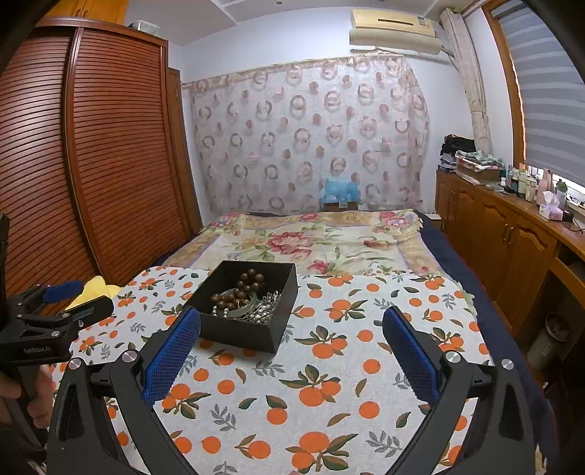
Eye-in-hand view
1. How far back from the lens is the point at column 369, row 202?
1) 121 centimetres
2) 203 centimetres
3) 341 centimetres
2) 203 centimetres
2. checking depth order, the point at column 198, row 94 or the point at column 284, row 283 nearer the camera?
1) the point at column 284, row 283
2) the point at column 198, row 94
1) the point at column 284, row 283
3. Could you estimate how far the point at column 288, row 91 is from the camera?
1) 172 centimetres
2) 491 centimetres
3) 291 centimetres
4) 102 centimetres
1) 172 centimetres
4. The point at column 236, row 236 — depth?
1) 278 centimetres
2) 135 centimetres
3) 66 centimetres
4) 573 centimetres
2) 135 centimetres
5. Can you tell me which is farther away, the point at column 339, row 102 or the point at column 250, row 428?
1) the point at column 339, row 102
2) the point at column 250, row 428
1) the point at column 339, row 102
